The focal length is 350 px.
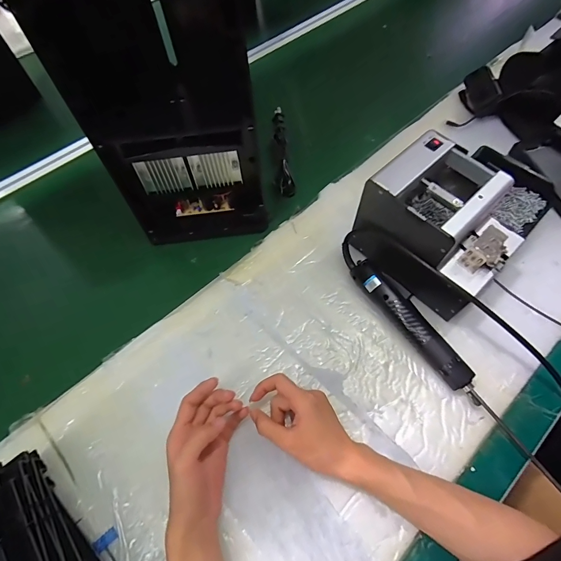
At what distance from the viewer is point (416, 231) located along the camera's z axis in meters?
0.412

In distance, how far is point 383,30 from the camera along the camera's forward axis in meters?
0.881

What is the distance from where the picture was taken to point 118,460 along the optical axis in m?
0.408

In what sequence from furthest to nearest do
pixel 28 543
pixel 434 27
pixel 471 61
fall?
pixel 434 27, pixel 471 61, pixel 28 543

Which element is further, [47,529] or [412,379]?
[412,379]

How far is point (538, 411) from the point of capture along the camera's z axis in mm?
431

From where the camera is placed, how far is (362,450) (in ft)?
1.233

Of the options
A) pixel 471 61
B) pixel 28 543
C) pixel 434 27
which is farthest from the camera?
pixel 434 27

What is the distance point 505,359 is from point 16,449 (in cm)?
60.4

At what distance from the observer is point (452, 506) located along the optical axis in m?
0.343

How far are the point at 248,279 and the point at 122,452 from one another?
267mm

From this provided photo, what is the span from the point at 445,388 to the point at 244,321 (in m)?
0.271

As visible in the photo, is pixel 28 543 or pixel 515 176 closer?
pixel 28 543

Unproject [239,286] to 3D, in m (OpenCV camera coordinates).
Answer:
(-0.060, 0.009, 0.510)

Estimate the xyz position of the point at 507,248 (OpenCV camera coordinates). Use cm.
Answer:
(28.2, -3.9, 43.7)

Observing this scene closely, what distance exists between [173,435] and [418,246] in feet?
1.154

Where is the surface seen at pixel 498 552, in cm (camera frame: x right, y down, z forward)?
(20.2, 25.2, 32.6)

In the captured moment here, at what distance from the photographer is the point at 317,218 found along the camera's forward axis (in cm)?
56.0

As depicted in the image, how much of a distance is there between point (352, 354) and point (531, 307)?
26.0cm

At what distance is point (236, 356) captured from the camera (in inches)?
18.18

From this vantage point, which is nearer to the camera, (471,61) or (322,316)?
(322,316)

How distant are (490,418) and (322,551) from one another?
24.3 centimetres

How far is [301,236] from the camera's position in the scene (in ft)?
1.807
